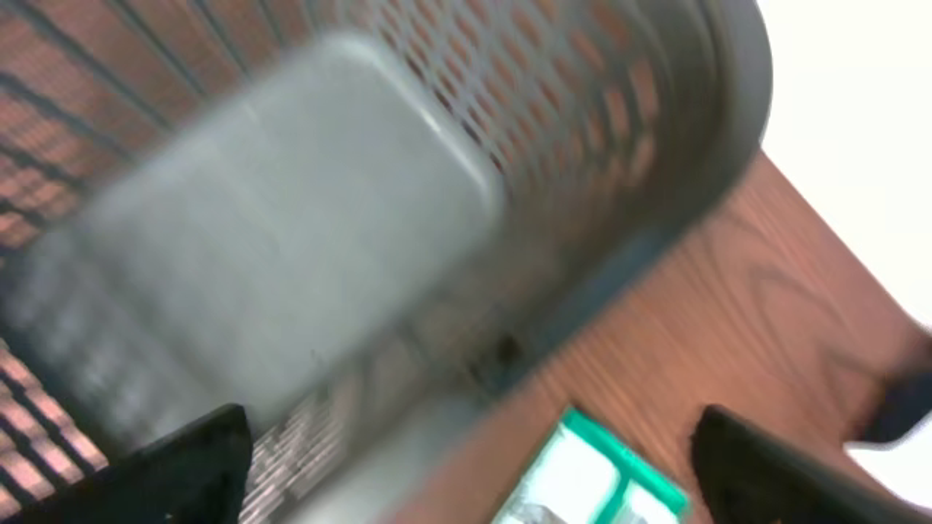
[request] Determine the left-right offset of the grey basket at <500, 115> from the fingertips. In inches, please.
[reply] Estimate: 0.9in right.
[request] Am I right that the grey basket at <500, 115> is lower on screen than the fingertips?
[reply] No.
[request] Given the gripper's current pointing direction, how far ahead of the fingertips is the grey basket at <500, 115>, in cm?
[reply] Close to 30.5cm.
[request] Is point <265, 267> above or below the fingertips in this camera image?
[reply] In the camera image, point <265, 267> is above the fingertips.
